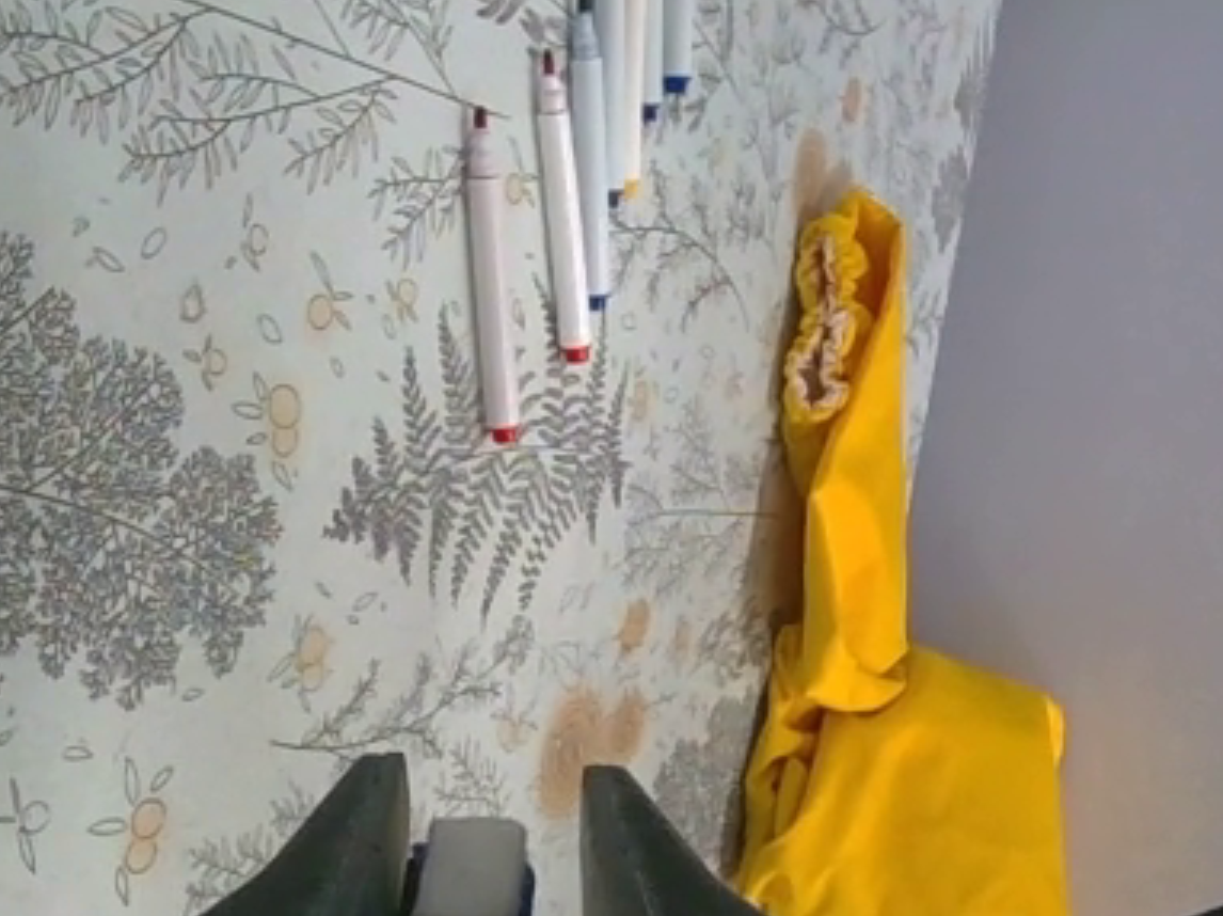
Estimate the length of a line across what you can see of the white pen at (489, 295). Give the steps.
True size ≈ 8.6 cm
Edges: (476, 110), (501, 442)
Apparent size = √((501 - 476)² + (442 - 110)²) = 333 px
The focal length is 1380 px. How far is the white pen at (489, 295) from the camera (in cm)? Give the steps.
Distance = focal length · true size / apparent size = 1380 · 8.6 / 333 = 35.6 cm
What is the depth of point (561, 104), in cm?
37.5
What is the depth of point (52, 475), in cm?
25.9
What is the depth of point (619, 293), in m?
0.44
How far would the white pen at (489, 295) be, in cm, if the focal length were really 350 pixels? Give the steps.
Distance = focal length · true size / apparent size = 350 · 8.6 / 333 = 9.0 cm
